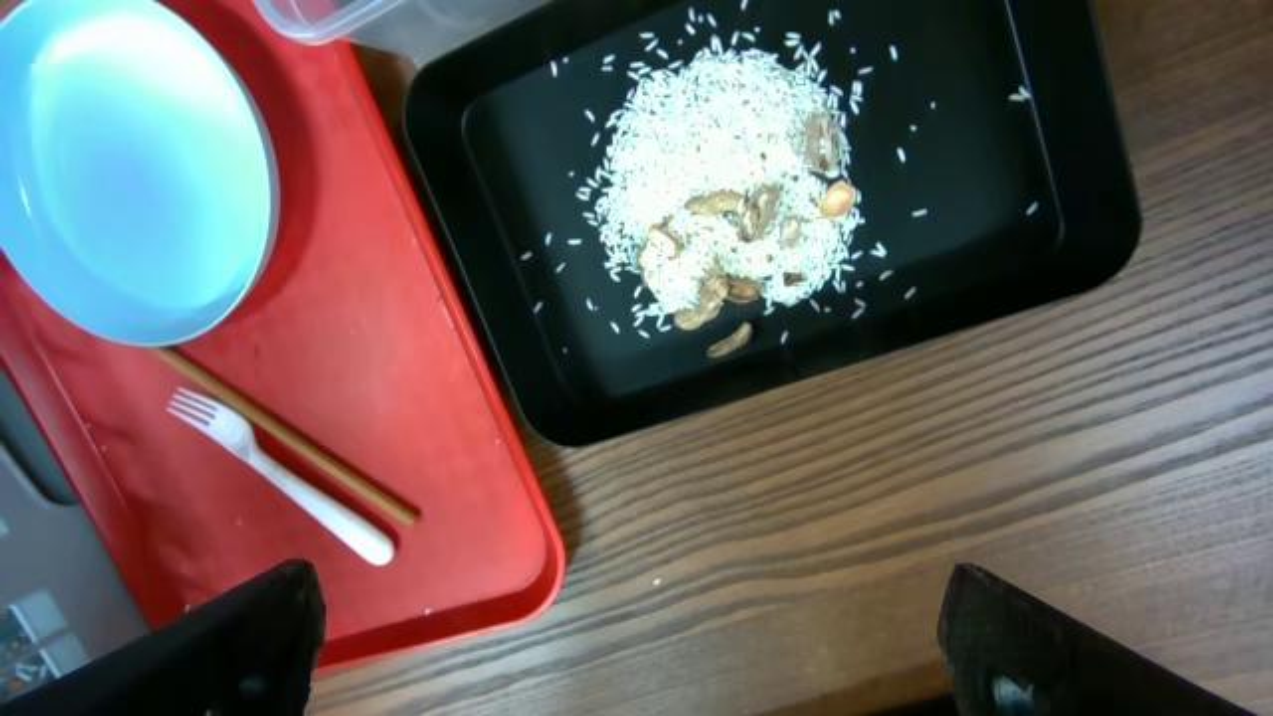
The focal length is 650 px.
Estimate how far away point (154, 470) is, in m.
0.41
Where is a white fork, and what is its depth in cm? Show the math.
Location: (195, 408)
Endpoints: (178, 393), (392, 555)
Apparent span = sqrt((392 - 178)^2 + (555 - 393)^2) = 268 px
Physical span: about 16.3 cm
Distance from the camera = focal length * physical span / apparent span = 650 * 16.3 / 268 = 39.5 cm
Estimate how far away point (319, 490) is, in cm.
38.4
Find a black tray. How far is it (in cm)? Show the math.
Location: (1005, 156)
Endpoints: (449, 258), (1102, 66)
Apparent span = sqrt((1102 - 449)^2 + (258 - 66)^2) = 681 px
Physical span: about 27.6 cm
Distance from the camera = focal length * physical span / apparent span = 650 * 27.6 / 681 = 26.3 cm
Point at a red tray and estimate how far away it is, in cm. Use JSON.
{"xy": [347, 349], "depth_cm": 36.1}
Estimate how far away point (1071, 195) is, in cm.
27.5
